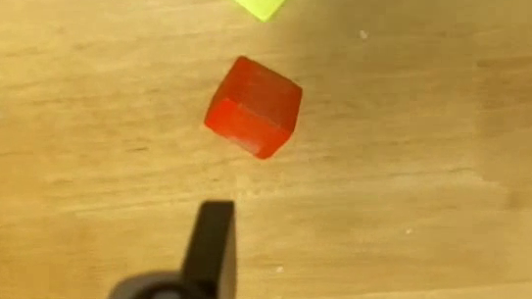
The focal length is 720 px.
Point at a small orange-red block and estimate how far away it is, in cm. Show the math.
Position in the image: (254, 109)
Opposite edges: (219, 86), (293, 130)
Size in pixels = √((293 − 219)² + (130 − 86)²) = 86 px
Physical size ≈ 4.3 cm
Distance from the camera = focal length × physical size / size in pixels = 720 × 4.3 / 86 = 36.0 cm
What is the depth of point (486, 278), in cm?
44.0
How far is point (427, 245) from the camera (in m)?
0.429
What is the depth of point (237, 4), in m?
0.366
